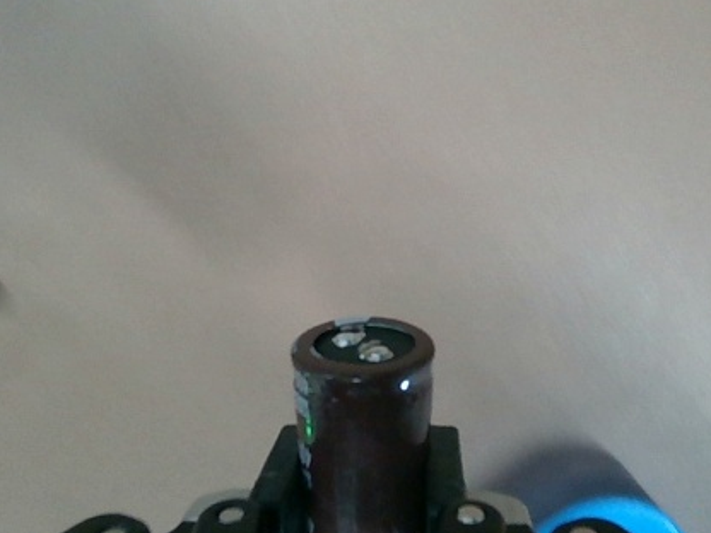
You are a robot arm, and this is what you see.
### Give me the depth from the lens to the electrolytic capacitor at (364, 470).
0.136 m

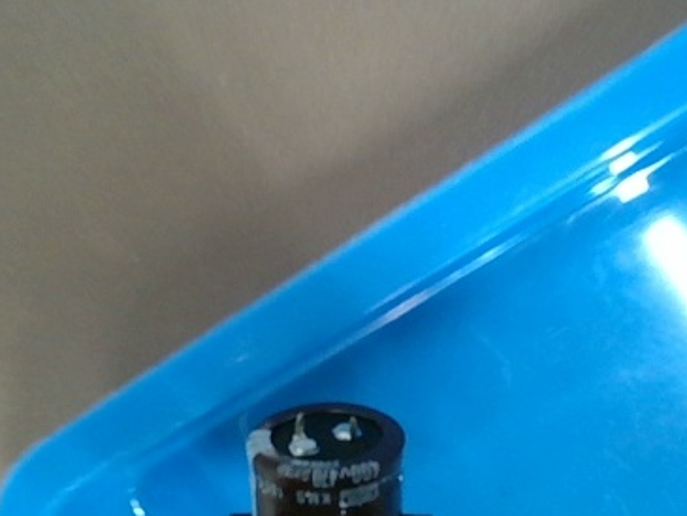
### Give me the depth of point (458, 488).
0.186 m

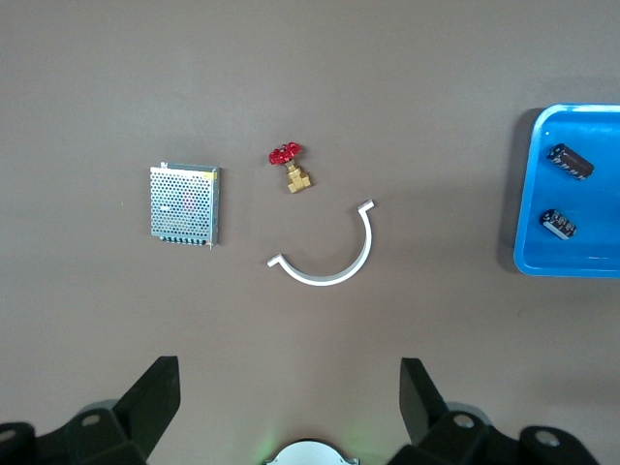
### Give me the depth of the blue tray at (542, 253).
0.624 m

